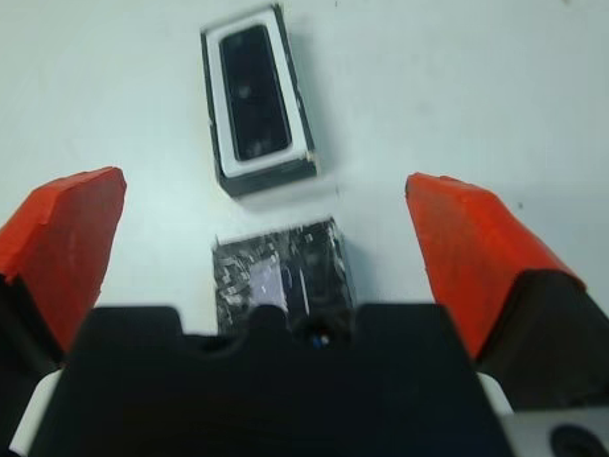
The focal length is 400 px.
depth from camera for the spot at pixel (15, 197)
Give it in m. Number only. 0.287
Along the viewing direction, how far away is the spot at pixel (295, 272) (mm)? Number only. 166
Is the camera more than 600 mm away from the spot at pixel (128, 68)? No.
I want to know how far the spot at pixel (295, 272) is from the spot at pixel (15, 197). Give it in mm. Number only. 254
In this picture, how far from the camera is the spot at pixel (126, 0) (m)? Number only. 0.340
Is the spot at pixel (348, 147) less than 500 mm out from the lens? Yes.
